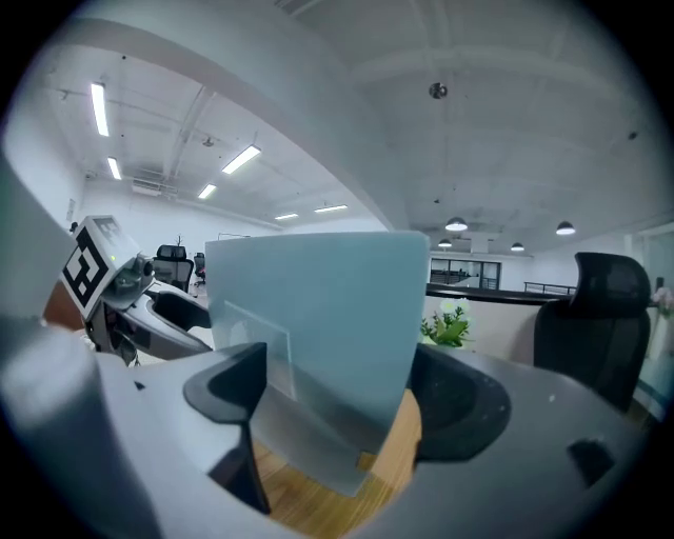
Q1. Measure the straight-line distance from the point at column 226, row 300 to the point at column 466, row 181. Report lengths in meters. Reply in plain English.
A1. The actual distance between the point at column 226, row 300 and the point at column 466, row 181 is close to 4.59 m.

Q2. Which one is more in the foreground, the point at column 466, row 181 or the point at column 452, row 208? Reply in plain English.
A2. From the camera's viewpoint, the closer of the point at column 466, row 181 and the point at column 452, row 208 is the point at column 466, row 181.

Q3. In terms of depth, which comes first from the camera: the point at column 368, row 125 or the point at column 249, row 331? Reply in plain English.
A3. Looking at the point at column 368, row 125 and the point at column 249, row 331, the camera sits closer to the point at column 249, row 331.

